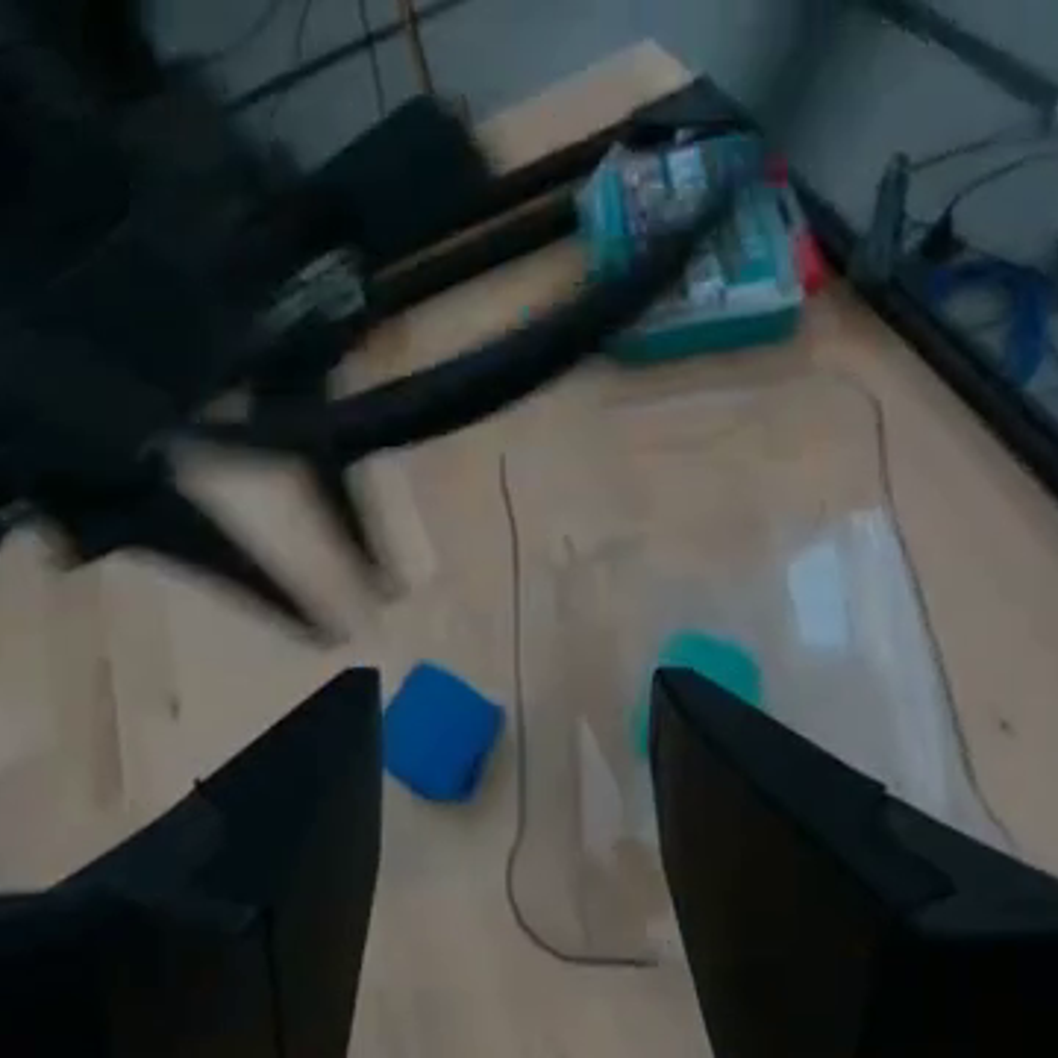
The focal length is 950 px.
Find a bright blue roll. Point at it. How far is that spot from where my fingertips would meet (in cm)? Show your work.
Where the fingertips would meet: pixel (511, 695), depth ~ 10.9 cm
Bright blue roll: pixel (442, 718), depth ~ 46.5 cm
Ahead = object depth - fingertip depth = 46.5 - 10.9 = 35.6 cm
Right of the fingertips ~ 0.1 cm
Down from the fingertips ~ 7.2 cm
Straight-line distance = sqrt(ahead**2 + right**2 + down**2) = sqrt(35.6**2 + 0.1**2 + 7.2**2) = 36.3 cm
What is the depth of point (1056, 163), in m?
1.601
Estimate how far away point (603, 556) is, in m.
0.535
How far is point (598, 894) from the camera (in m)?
0.436
